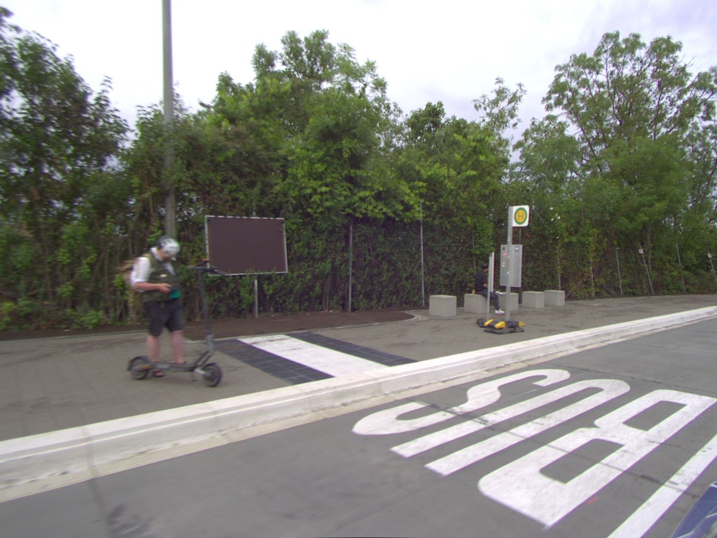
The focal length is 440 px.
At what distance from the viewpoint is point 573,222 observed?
17724 mm

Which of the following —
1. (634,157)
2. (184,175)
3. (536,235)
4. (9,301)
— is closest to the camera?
(9,301)

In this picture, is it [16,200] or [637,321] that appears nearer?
[16,200]

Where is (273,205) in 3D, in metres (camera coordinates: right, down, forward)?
(-2.06, -1.47, 10.78)

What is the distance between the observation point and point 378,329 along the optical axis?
349 inches

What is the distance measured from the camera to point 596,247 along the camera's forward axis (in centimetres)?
1901

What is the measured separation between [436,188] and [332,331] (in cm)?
698

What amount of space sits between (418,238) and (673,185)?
47.6 ft

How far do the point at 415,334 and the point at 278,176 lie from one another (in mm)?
5216

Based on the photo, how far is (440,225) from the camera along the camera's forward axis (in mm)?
13983

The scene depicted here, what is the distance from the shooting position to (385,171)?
564 inches

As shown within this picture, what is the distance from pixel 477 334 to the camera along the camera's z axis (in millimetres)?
8395

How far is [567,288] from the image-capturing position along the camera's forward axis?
59.4 feet

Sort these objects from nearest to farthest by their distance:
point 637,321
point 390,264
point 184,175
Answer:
point 184,175
point 637,321
point 390,264

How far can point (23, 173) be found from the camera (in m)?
8.03

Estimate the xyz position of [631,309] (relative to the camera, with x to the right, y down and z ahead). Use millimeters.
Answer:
(8409, 1203, 13559)

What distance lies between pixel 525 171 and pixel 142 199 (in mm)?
13056

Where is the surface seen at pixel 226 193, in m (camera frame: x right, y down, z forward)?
(-2.86, -1.57, 9.66)

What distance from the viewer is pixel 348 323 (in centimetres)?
930

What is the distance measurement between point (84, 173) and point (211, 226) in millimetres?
2639

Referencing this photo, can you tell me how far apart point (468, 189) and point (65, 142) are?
10.3 m

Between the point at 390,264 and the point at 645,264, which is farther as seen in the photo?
the point at 645,264

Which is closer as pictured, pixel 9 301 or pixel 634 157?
pixel 9 301
